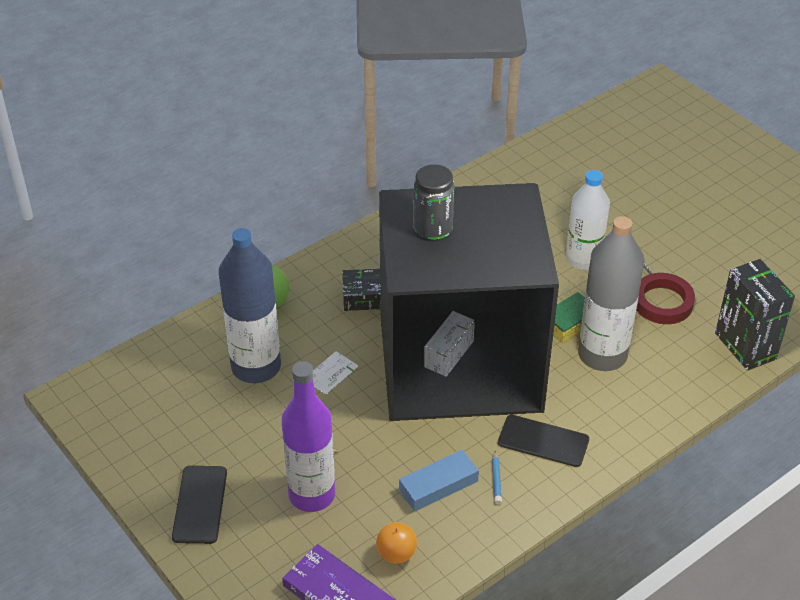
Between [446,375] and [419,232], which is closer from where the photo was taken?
[419,232]

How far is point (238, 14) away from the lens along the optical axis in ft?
14.729

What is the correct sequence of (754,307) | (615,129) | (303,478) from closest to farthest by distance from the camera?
(303,478) → (754,307) → (615,129)

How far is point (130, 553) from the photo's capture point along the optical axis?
10.002 feet

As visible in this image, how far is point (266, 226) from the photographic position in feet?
12.420

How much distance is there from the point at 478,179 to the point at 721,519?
0.977 m

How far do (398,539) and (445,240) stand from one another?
0.474 metres

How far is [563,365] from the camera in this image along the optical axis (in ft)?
8.003

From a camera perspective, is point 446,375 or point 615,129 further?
point 615,129

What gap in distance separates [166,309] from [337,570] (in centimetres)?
158.3

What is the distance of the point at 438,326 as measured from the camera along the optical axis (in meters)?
2.495

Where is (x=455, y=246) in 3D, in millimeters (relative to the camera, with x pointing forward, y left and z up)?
(2202, -88, 85)

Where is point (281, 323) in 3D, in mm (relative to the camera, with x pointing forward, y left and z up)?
(2510, 214, -42)

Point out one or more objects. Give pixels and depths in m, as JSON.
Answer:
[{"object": "box", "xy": [754, 314], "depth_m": 2.349}, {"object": "block", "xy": [438, 480], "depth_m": 2.227}]

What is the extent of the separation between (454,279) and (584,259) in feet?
1.675

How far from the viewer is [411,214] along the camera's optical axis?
2.254 m

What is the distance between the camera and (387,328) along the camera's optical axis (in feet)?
7.306

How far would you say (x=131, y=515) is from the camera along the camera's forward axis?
87.27 inches
